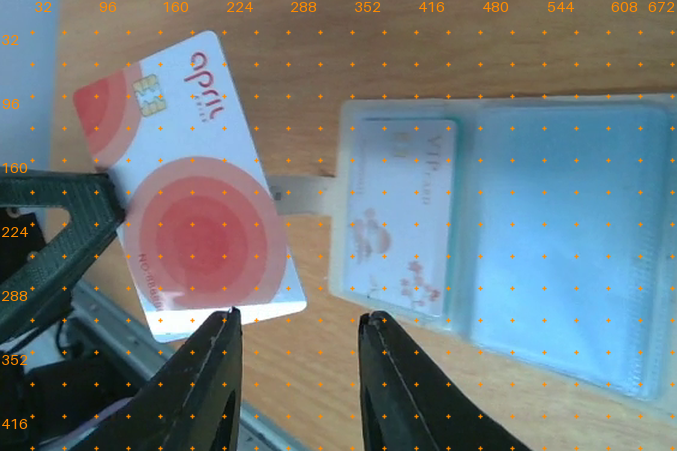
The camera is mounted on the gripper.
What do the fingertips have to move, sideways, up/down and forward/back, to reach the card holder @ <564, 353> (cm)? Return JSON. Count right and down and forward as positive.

{"right_cm": 9.5, "down_cm": 6.1, "forward_cm": 5.2}

